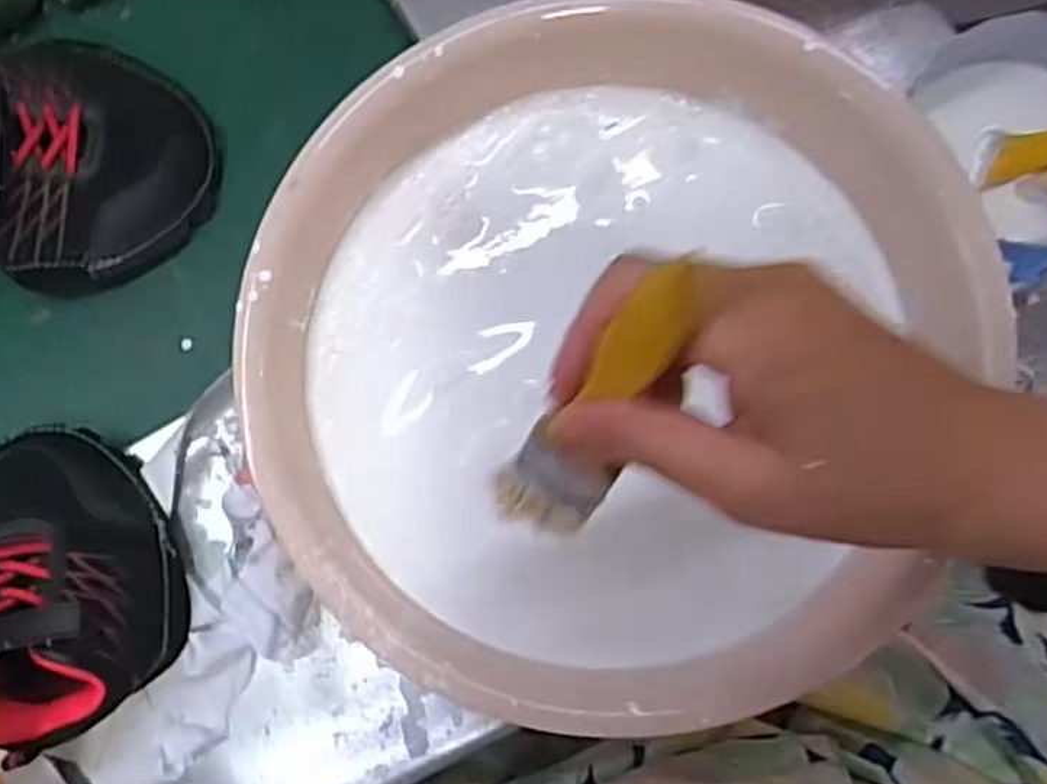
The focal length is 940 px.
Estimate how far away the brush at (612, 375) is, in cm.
31.0
